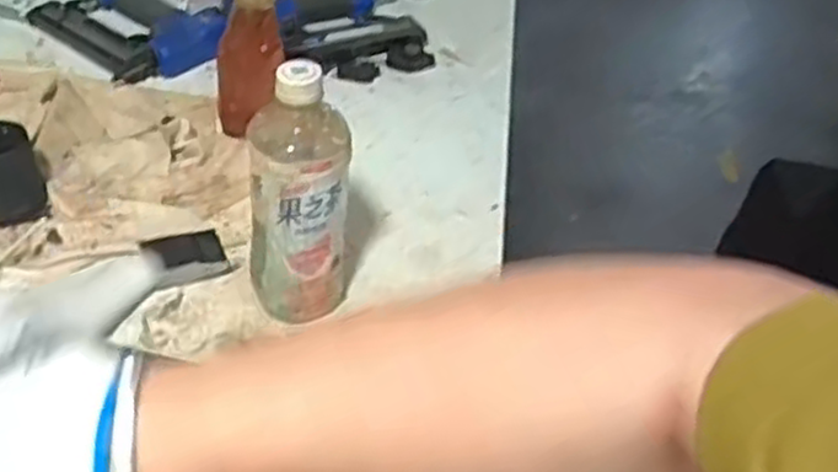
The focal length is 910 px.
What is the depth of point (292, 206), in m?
0.607
